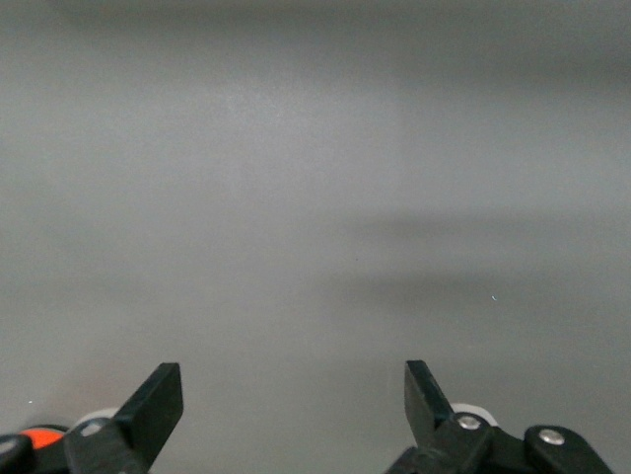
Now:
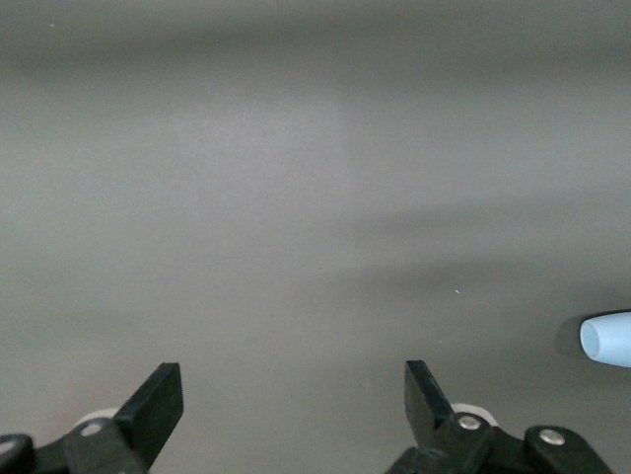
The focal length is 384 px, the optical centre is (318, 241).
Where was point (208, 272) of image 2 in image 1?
[241, 251]
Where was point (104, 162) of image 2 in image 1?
[146, 127]
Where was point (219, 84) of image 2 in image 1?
[275, 58]
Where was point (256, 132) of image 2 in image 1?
[308, 112]
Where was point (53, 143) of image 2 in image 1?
[97, 102]
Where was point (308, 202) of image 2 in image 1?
[353, 191]
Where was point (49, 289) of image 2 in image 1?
[77, 252]
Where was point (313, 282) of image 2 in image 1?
[347, 273]
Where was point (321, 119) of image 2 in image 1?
[378, 106]
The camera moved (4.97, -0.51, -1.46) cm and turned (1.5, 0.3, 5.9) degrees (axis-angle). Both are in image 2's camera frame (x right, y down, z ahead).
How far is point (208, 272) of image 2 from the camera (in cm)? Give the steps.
Match in image 1: (241, 251)
Lens distortion: small
With the camera's turn undone = (241, 251) rotated by (-1.5, -0.3, -5.9) degrees = (241, 269)
Parallax in x = 241 − 208 = 33 px
Pixels from centre = 241 − 318 = -77 px
Depth = (focal length × move right − pixels from centre × move ahead) ÷ parallax = (384 × 4.97 − (-77) × (-1.46)) ÷ 33 = (1908.48 − 112.42) ÷ 33 = 1796.06 ÷ 33 = 54.4 cm
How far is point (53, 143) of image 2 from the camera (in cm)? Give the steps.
Match in image 1: (97, 102)
Lens distortion: small
With the camera's turn undone = (97, 102) rotated by (-1.5, -0.3, -5.9) degrees = (84, 136)
Parallax in x = 84 − 53 = 31 px
Pixels from centre = 84 − 318 = -234 px
Depth = (focal length × move right − pixels from centre × move ahead) ÷ parallax = (384 × 4.97 − (-234) × (-1.46)) ÷ 31 = (1908.48 − 341.64) ÷ 31 = 1566.84 ÷ 31 = 50.5 cm
